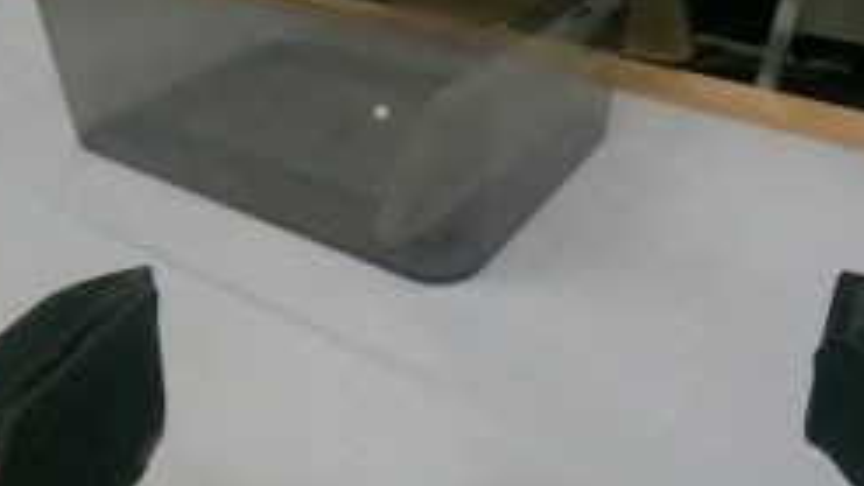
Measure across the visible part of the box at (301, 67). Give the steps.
Real span: about 24.8 cm
Opposite edges: (52, 37), (607, 104)
Span in pixels = sqrt((607 - 52)^2 + (104 - 37)^2) = 559 px
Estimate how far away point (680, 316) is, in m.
0.273
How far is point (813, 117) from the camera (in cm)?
44.5
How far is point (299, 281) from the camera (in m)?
0.288
